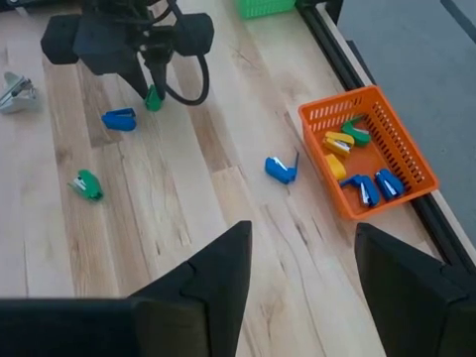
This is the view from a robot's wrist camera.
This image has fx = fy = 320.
### Distance of the orange bin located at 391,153 from the gripper fingertips (cm)?
33.8

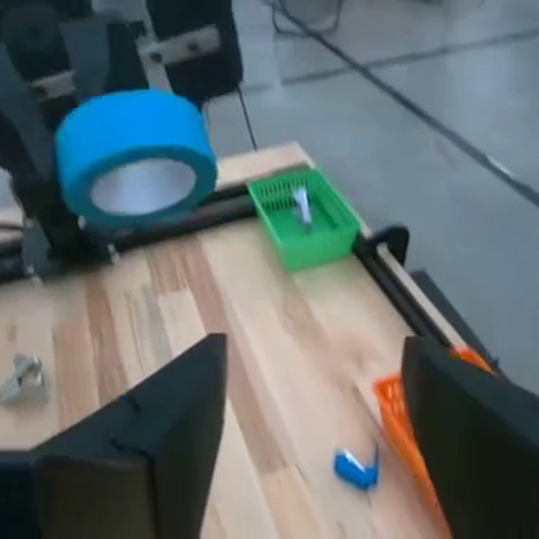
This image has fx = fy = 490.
### Distance of the blue tape roll from the gripper fingertips (cm)?
10.4

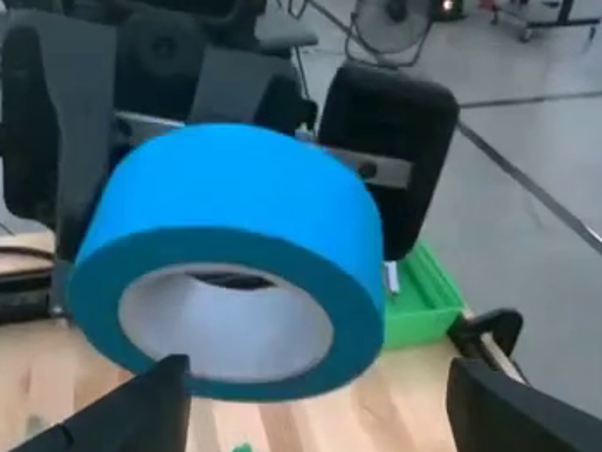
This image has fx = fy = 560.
### Distance of the blue tape roll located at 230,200 from the gripper fingertips (cm)?
4.2

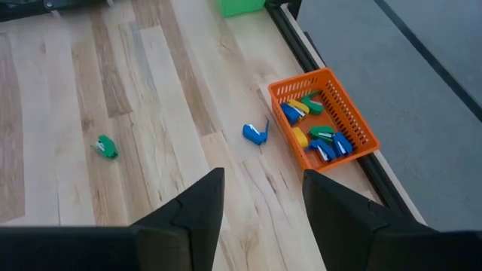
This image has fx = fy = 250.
### Distance of the small blue V-shaped stapler remover located at 258,138 from the gripper fingertips (cm)?
27.9

